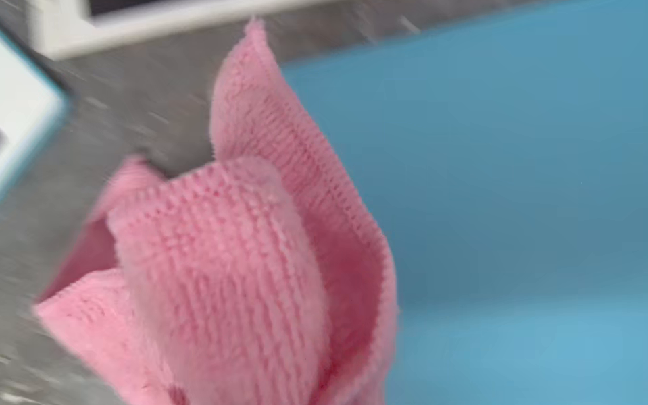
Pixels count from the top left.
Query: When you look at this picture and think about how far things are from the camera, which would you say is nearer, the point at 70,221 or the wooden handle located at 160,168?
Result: Wooden handle not visible
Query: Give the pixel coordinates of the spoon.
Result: Not in this picture
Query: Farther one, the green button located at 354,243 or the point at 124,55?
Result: Not in view
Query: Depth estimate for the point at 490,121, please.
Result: 19.2cm
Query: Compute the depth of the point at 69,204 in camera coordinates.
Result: 19.2cm
